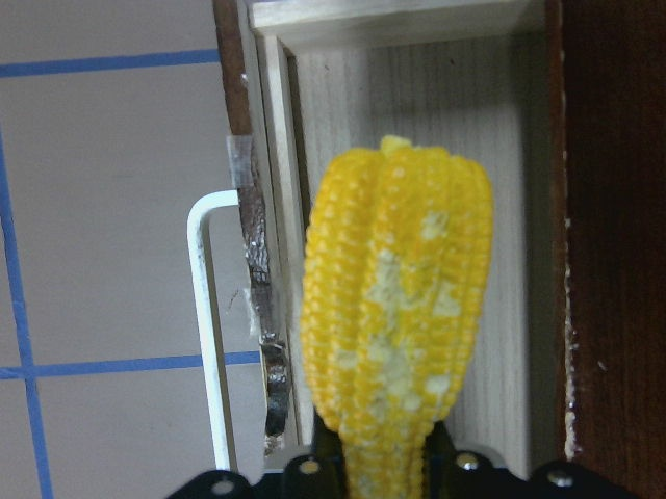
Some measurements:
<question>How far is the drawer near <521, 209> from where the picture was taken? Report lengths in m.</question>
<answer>Roughly 0.260 m.</answer>
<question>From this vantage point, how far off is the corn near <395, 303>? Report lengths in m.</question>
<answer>Roughly 0.120 m.</answer>
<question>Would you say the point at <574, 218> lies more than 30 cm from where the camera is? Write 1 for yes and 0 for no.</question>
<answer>0</answer>
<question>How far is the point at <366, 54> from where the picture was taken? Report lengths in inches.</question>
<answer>Roughly 9.7 in.</answer>
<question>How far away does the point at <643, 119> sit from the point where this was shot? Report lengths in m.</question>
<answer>Roughly 0.173 m.</answer>
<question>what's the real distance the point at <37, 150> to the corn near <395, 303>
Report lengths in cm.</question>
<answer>Roughly 37.2 cm.</answer>
